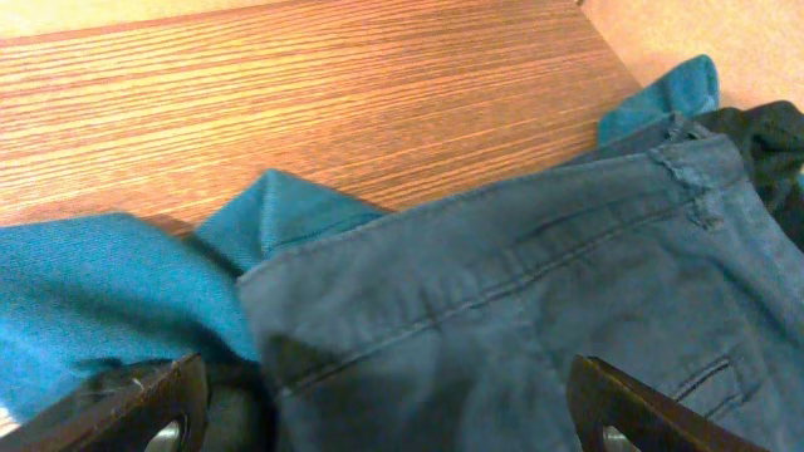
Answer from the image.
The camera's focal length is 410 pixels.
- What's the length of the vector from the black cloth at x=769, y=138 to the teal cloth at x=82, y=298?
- Somewhere around 12 inches.
